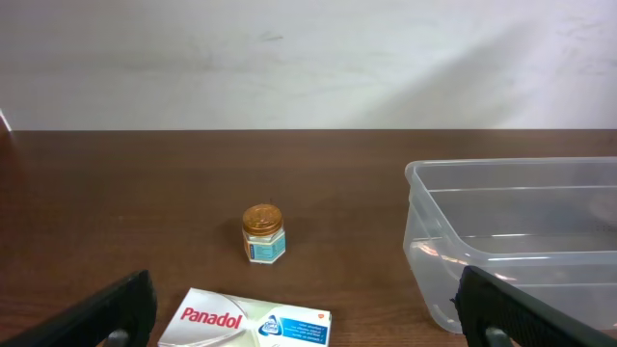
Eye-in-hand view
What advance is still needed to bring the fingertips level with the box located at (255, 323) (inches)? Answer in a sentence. Along the tool axis, the box located at (255, 323) sits beyond the tool tip by 3.6in.
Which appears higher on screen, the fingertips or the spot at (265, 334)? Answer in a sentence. The fingertips are higher in the photo.
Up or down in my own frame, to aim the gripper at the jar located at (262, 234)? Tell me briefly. It's down in the gripper's frame.
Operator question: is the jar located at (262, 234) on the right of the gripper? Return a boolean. false
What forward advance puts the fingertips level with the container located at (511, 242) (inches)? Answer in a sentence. The approach depth from the fingertips to the container located at (511, 242) is about 8.4in.
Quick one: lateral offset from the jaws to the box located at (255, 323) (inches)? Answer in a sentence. The left-right offset of the box located at (255, 323) with respect to the end effector is 1.6in to the left.
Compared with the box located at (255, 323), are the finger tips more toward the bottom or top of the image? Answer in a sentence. The finger tips are closer to the top edge than the box located at (255, 323).
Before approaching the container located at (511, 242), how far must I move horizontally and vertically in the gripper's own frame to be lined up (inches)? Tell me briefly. Move 9.1in to the right and 6.0in down.
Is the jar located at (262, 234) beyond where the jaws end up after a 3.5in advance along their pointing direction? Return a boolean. true
